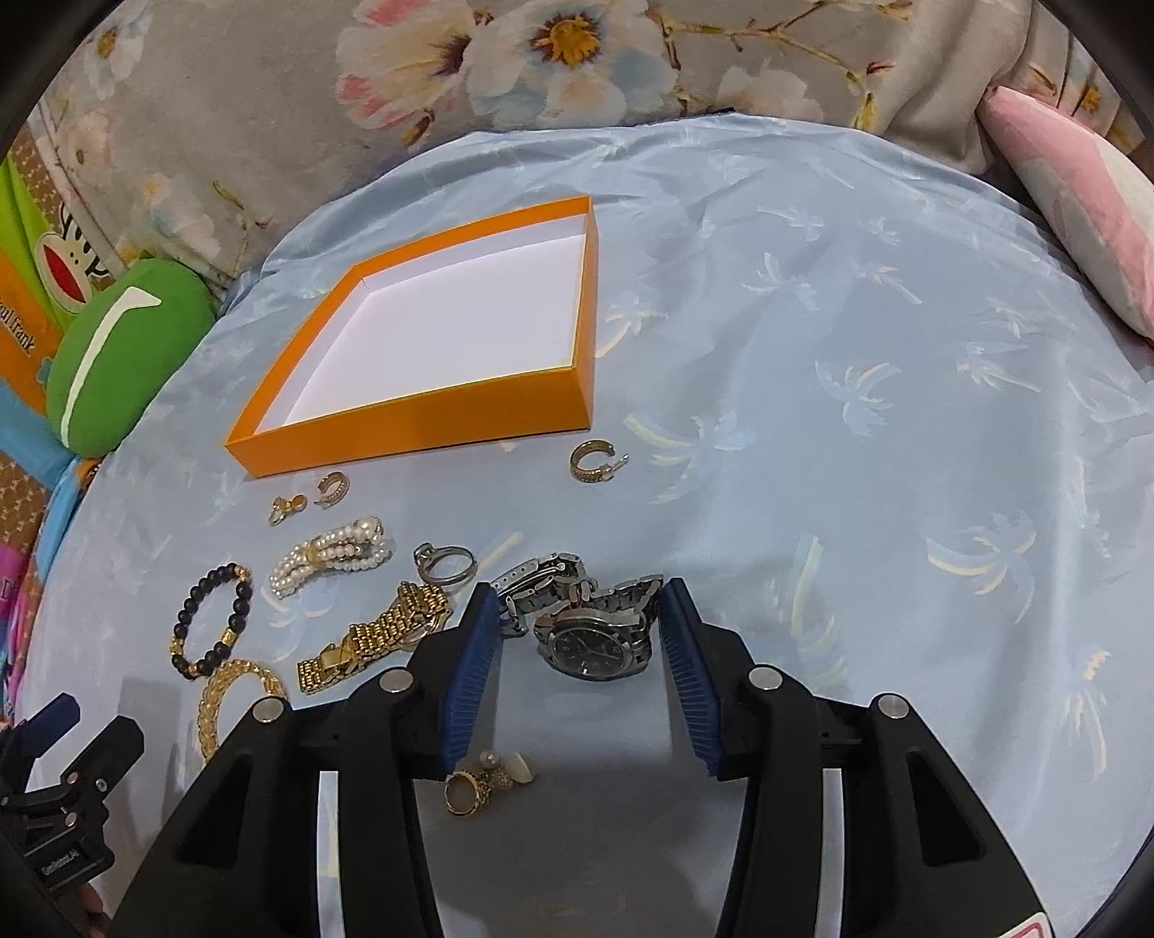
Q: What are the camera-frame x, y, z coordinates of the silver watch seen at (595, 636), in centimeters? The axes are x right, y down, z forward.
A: (0.4, 3.8, 10.8)
